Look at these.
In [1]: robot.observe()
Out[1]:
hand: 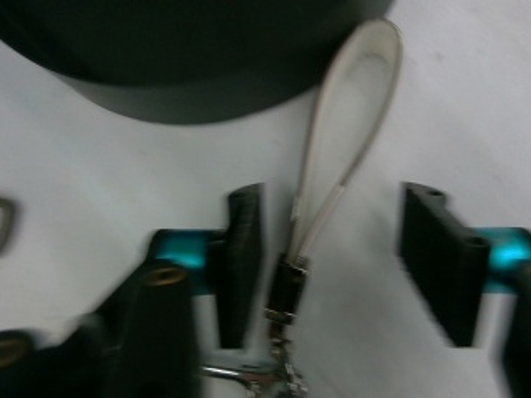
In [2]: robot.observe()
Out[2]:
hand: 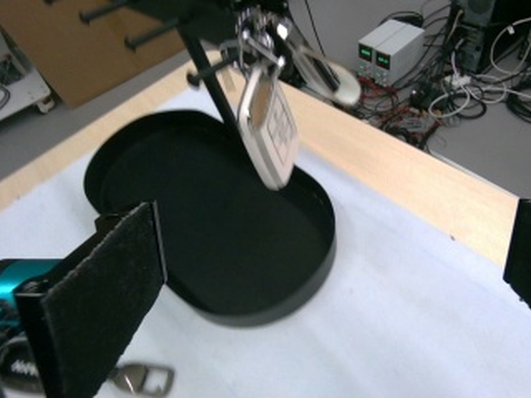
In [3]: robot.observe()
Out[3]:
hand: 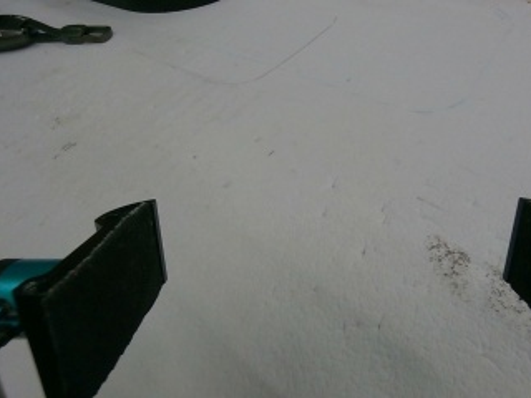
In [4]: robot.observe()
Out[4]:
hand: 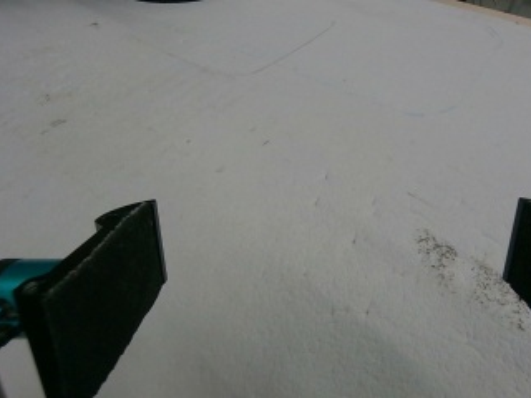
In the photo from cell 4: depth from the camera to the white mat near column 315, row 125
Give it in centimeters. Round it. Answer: around 22 cm
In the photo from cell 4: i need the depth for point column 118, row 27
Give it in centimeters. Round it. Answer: around 32 cm
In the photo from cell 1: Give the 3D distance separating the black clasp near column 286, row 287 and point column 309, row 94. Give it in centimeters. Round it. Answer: around 6 cm
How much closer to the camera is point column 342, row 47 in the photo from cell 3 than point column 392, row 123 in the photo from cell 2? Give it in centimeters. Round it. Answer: 94 cm
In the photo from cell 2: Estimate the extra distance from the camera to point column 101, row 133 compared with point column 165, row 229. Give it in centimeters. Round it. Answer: around 15 cm
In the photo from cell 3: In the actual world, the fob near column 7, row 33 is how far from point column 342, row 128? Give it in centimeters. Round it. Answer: around 30 cm
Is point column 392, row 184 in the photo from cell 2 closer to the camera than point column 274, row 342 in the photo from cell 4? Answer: no
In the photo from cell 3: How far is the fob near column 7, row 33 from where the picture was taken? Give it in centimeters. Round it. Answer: around 32 cm
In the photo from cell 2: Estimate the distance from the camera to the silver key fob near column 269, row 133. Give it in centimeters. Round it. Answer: around 19 cm
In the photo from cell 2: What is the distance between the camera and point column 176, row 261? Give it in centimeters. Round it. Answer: around 34 cm
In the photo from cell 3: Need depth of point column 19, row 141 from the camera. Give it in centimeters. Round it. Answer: around 24 cm
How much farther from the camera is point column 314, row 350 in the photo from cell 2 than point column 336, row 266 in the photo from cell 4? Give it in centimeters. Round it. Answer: 11 cm
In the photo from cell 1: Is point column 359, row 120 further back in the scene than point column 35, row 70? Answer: no
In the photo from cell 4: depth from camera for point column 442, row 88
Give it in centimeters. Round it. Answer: around 24 cm
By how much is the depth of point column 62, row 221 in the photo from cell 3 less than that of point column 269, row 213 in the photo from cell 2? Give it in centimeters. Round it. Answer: 15 cm
